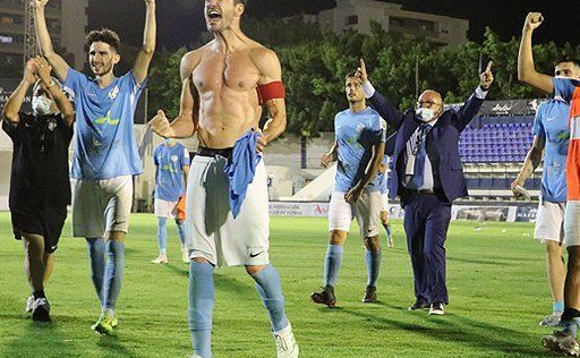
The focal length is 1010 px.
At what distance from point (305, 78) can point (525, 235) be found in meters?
45.1

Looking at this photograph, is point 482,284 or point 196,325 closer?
point 196,325

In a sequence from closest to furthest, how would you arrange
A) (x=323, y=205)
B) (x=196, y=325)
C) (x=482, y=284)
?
(x=196, y=325)
(x=482, y=284)
(x=323, y=205)

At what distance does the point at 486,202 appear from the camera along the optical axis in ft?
133

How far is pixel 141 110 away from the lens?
193 ft

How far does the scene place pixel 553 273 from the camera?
9024 millimetres

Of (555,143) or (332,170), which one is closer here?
(555,143)

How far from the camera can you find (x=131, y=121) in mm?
8454

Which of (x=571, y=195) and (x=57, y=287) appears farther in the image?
(x=57, y=287)

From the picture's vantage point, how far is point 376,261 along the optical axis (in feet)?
36.7

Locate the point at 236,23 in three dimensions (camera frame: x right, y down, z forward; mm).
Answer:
(-347, -1009, 6589)

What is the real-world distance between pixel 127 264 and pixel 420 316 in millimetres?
7659

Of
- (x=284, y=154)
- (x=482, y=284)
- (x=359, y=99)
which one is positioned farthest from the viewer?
(x=284, y=154)

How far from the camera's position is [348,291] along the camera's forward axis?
12.1 metres

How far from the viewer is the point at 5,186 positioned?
55498 mm

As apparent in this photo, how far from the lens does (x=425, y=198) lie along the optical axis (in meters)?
10.2

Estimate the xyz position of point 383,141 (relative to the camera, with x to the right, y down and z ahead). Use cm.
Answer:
(100, -41, 1081)

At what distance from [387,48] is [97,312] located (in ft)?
200

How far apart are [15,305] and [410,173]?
413 centimetres

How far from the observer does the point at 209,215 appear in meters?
6.26

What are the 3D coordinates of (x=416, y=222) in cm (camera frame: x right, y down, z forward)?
(129, 44, 1026)

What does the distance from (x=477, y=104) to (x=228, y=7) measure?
3765 millimetres

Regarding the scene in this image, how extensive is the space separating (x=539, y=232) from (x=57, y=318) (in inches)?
175
